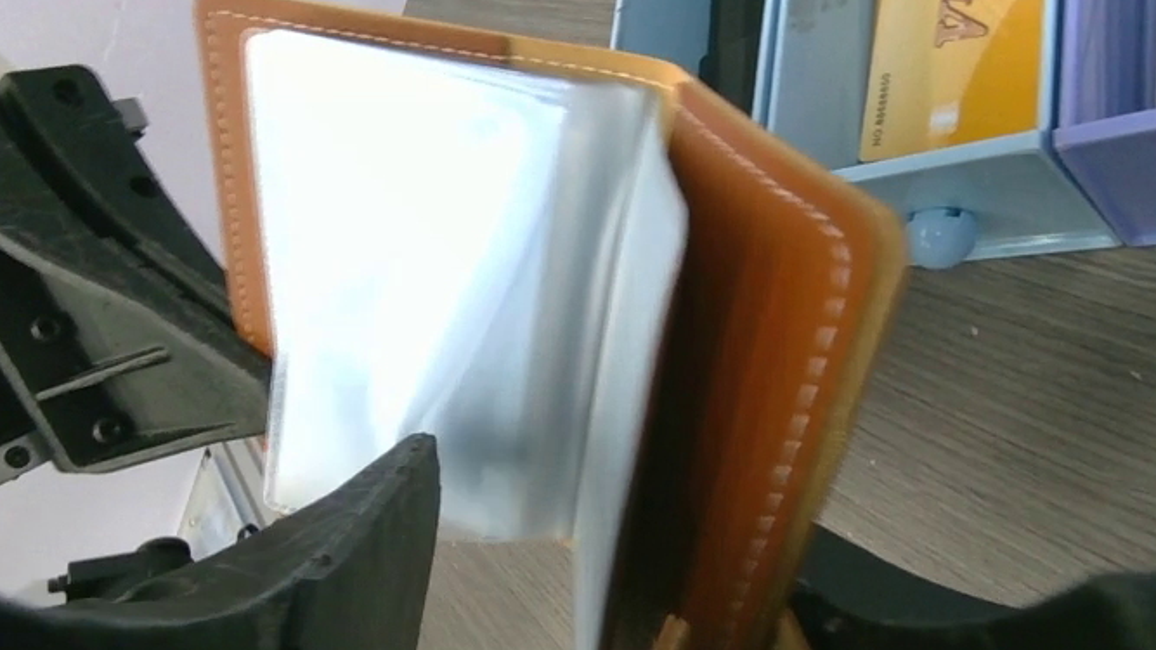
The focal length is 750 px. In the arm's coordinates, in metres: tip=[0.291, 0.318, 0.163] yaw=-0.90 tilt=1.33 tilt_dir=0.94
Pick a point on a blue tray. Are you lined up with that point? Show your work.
Blue tray: pixel (978, 198)
Where the gripper would land if lowered vertically: (888, 524)
Error right in the image ≈ 0.058 m
Error up in the image ≈ 0.074 m
Image right, in the arm's axes = (cos(yaw), sin(yaw)) = (cos(-0.90), sin(-0.90)) = (0.622, -0.783)
Image up, in the arm's axes = (-sin(yaw), cos(yaw)) = (0.783, 0.622)
Move = error right · image right + error up · image up = 0.058 · (0.622, -0.783) + 0.074 · (0.783, 0.622) = (0.094, 0.001) m
Target = tip + move = (0.291, 0.318) + (0.094, 0.001) = (0.385, 0.319) m
Length of the move = √(0.094² + 0.001²) = 0.094 m
Lined up (within 0.02 m)? 0.094 ≥ 0.02, so no
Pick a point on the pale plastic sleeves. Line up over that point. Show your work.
Pale plastic sleeves: pixel (441, 281)
Where the gripper would land if lowered vertically: (888, 524)
Error right in the image ≈ 0.005 m, after correcting for the viewing angle (in raw pixels, the point is left of the landing spot)
Error up in the image ≈ 0.025 m
Image right, in the arm's axes = (cos(yaw), sin(yaw)) = (cos(-0.90), sin(-0.90)) = (0.622, -0.783)
Image up, in the arm's axes = (-sin(yaw), cos(yaw)) = (0.783, 0.622)
Move = error right · image right + error up · image up = 0.005 · (0.622, -0.783) + 0.025 · (0.783, 0.622) = (0.023, 0.012) m
Target = tip + move = (0.291, 0.318) + (0.023, 0.012) = (0.314, 0.330) m
Length of the move = √(0.023² + 0.012²) = 0.026 m
Lined up before the move (within 0.02 m)? 0.026 ≥ 0.02, so no
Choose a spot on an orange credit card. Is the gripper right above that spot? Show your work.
Orange credit card: pixel (943, 42)
Where the gripper would land if lowered vertically: (888, 524)
Error right in the image ≈ 0.052 m
Error up in the image ≈ 0.141 m
Image right, in the arm's axes = (cos(yaw), sin(yaw)) = (cos(-0.90), sin(-0.90)) = (0.622, -0.783)
Image up, in the arm's axes = (-sin(yaw), cos(yaw)) = (0.783, 0.622)
Move = error right · image right + error up · image up = 0.052 · (0.622, -0.783) + 0.141 · (0.783, 0.622) = (0.143, 0.047) m
Target = tip + move = (0.291, 0.318) + (0.143, 0.047) = (0.434, 0.365) m
Length of the move = √(0.143² + 0.047²) = 0.151 m
Lined up (within 0.02 m)? 0.151 ≥ 0.02, so no
